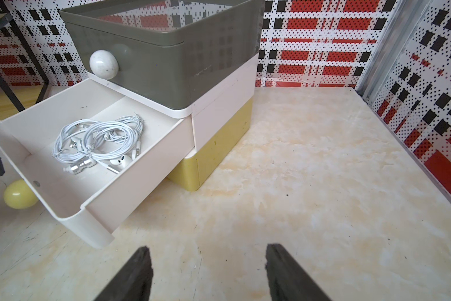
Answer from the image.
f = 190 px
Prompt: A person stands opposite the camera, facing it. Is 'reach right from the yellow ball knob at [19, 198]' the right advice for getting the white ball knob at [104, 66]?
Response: no

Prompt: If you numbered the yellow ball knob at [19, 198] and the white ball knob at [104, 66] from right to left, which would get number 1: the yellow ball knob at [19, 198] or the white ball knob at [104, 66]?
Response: the white ball knob

